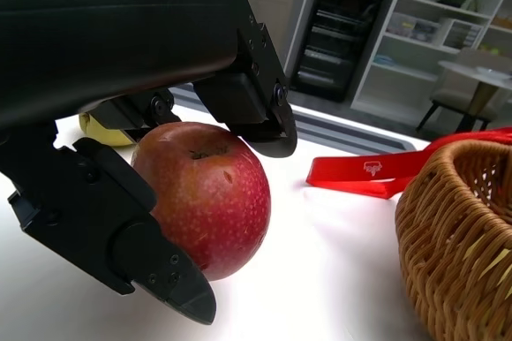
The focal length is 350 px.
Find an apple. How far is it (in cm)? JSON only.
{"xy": [204, 198], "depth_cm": 12.4}
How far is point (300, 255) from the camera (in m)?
0.228
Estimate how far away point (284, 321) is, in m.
0.180
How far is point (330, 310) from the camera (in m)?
0.192
